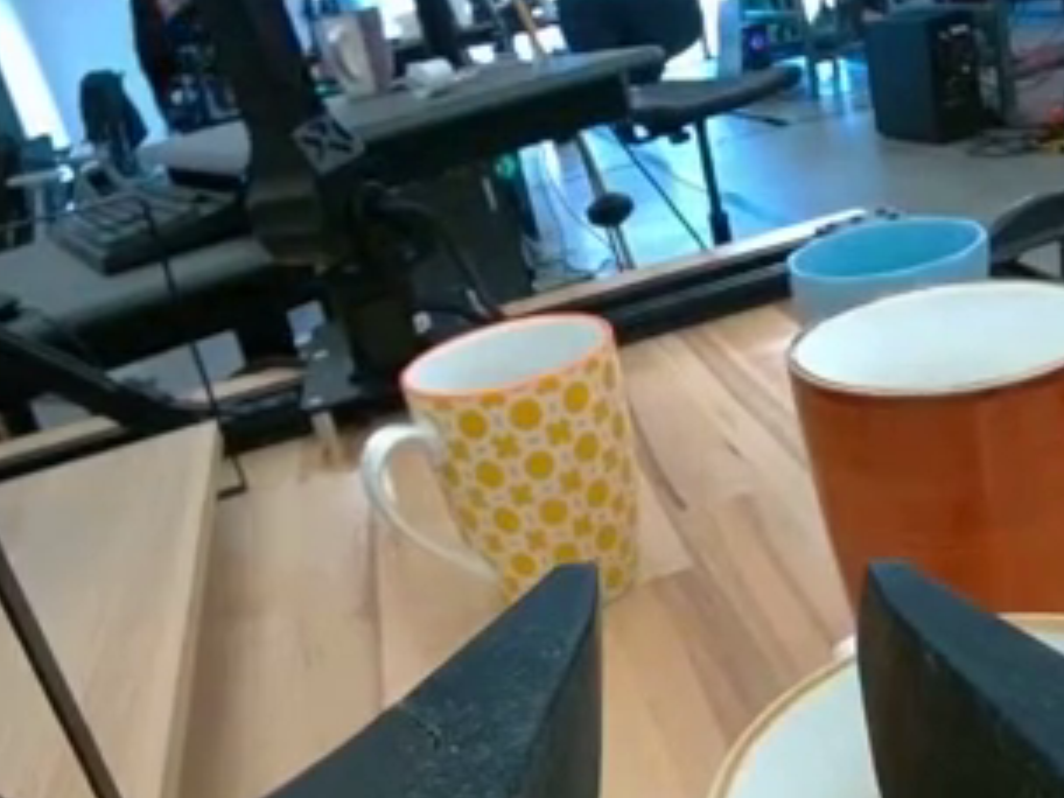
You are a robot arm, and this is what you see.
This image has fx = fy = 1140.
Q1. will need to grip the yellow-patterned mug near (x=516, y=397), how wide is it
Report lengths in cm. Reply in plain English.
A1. The estimated width of the yellow-patterned mug near (x=516, y=397) is 10 cm.

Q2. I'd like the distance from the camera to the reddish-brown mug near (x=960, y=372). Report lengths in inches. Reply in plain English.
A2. From where the picture was taken, the reddish-brown mug near (x=960, y=372) is about 12 in away.

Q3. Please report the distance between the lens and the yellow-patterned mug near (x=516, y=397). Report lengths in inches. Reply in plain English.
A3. The estimated depth of the yellow-patterned mug near (x=516, y=397) from the camera is 16 in.

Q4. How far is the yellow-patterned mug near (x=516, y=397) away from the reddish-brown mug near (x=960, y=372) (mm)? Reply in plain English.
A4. The direct distance between the yellow-patterned mug near (x=516, y=397) and the reddish-brown mug near (x=960, y=372) works out to 170 mm.

